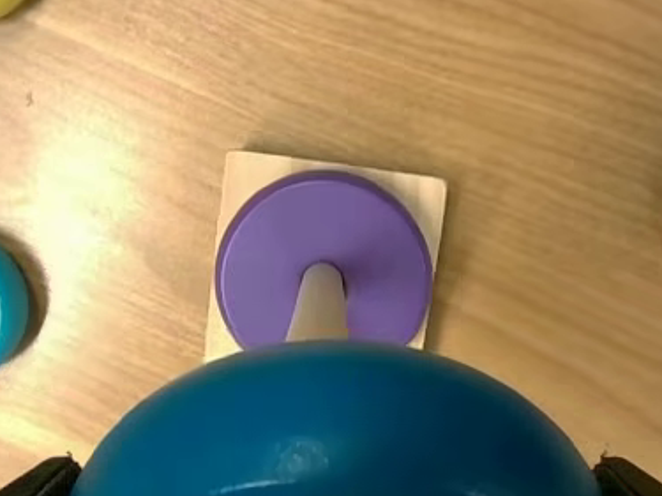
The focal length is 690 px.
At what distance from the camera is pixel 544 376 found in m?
0.29

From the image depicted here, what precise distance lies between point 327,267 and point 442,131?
0.08 m

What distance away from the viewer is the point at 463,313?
0.28 meters

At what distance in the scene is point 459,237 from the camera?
27.7cm

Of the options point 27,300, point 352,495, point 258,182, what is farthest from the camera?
point 27,300

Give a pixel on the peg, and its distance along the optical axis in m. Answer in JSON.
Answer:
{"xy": [322, 300], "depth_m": 0.198}

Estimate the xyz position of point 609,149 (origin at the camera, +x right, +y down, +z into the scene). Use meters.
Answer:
(0.111, -0.039, 0.271)

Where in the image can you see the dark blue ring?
[332, 480]

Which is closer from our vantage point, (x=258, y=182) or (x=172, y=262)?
(x=258, y=182)

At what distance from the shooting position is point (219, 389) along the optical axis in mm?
75

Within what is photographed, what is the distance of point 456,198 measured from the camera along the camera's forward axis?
0.28m

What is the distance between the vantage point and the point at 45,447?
292 millimetres

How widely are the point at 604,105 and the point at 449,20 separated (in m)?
0.07

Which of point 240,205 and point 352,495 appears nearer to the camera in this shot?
point 352,495

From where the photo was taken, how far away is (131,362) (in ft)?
0.94

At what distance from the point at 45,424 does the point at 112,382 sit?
3.5 cm

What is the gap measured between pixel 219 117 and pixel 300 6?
0.05 m

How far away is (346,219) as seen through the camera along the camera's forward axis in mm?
238

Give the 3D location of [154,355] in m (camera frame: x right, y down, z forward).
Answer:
(-0.073, 0.045, 0.286)
